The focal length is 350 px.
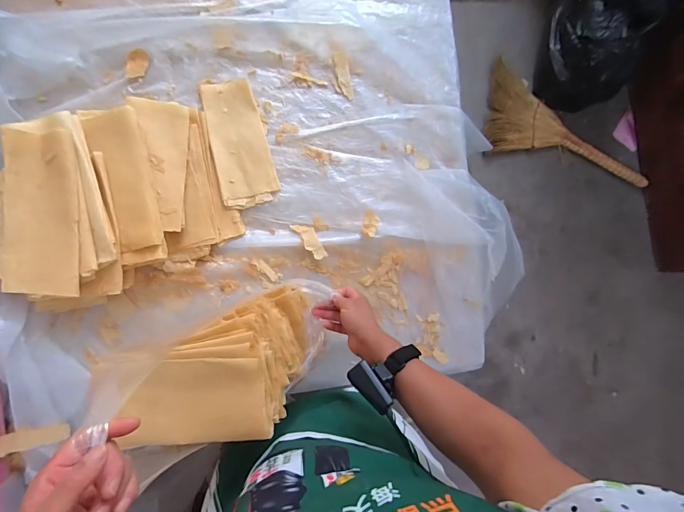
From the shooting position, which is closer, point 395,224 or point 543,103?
point 395,224

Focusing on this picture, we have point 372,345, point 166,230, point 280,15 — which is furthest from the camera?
point 280,15

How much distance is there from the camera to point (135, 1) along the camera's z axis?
30.10 inches

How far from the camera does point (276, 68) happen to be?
2.633 feet

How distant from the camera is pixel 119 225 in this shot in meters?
0.67

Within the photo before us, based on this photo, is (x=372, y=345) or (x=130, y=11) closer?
(x=372, y=345)

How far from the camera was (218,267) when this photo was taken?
756mm

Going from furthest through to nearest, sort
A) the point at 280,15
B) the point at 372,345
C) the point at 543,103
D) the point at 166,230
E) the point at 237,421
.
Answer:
the point at 543,103
the point at 280,15
the point at 166,230
the point at 372,345
the point at 237,421

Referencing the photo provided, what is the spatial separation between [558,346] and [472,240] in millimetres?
932

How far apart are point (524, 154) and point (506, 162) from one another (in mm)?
81

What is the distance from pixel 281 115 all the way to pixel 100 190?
392 millimetres

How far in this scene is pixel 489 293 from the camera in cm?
84.9

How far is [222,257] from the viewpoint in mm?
759

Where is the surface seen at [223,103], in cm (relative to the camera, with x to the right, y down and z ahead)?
(-25.4, -32.9, 76.8)

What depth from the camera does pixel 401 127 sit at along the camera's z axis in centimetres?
82.2

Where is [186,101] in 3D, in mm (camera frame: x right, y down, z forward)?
(-335, -334, 775)

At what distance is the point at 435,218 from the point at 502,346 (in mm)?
838

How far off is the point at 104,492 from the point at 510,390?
1.40m

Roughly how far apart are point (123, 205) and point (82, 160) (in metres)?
0.10

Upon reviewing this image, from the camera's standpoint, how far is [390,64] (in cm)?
81.8

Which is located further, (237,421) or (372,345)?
(372,345)

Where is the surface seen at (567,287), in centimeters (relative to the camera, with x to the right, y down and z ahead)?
(91.5, 12.8, 142.1)

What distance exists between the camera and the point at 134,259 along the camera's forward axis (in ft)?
2.21
